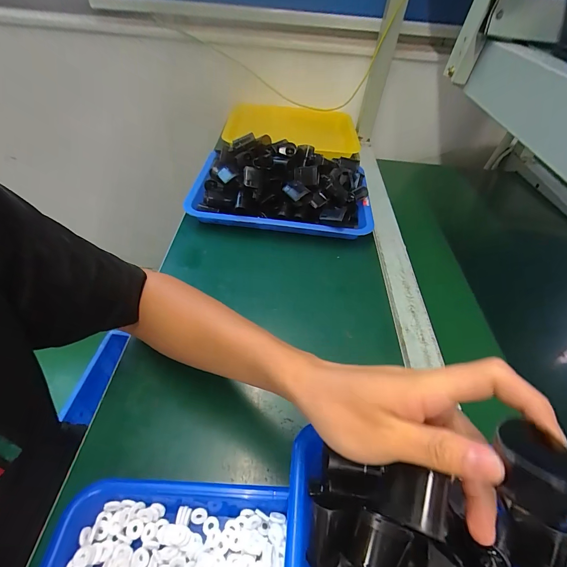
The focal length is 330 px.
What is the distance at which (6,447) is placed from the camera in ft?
0.839

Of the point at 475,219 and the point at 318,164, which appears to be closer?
the point at 318,164

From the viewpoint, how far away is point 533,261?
1.392m

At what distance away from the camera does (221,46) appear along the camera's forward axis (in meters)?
0.775

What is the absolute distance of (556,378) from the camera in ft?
5.359

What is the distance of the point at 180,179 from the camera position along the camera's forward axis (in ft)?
3.585

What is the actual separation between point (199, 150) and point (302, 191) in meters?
0.590

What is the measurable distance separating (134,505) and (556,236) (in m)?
1.570

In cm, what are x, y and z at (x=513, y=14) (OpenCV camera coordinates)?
(27.0, -31.6, 38.4)

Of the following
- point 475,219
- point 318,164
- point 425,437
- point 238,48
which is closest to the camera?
point 425,437

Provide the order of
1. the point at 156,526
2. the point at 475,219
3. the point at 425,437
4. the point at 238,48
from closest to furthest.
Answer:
the point at 425,437 → the point at 156,526 → the point at 238,48 → the point at 475,219

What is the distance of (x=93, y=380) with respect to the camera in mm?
1042

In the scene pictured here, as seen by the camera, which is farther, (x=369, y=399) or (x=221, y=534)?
(x=221, y=534)

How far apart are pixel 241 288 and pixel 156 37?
2.006ft

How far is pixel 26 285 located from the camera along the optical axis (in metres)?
0.239

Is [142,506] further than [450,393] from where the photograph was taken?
Yes

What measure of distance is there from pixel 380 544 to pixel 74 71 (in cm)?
107.9

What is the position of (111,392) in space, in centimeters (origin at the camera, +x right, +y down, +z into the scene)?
(-18.8, 11.9, 35.5)

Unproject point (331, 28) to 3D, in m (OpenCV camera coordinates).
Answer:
(0.123, -0.656, 0.838)

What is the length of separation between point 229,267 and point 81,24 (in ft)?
2.145

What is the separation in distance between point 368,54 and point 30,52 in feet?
2.744

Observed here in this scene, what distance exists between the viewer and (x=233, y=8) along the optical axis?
28.95 inches

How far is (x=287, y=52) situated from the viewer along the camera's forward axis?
33.71 inches
